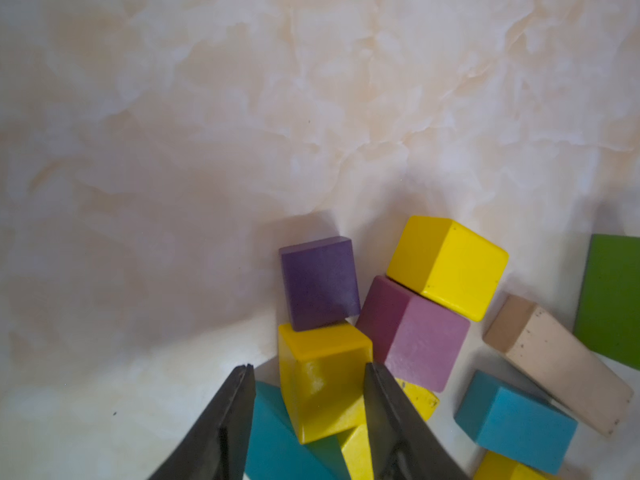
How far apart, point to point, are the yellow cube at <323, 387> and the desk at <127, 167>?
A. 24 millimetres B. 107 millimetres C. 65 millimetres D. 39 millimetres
B
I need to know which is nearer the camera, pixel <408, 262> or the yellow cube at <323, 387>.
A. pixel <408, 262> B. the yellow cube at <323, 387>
B
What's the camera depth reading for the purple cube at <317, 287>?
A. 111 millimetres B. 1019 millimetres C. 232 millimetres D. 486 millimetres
A
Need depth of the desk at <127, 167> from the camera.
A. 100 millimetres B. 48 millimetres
A
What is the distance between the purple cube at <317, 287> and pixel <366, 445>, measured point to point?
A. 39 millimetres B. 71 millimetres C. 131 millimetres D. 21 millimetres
B
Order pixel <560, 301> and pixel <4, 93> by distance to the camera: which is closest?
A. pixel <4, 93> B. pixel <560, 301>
A
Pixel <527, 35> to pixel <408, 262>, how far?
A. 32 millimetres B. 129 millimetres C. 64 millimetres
B
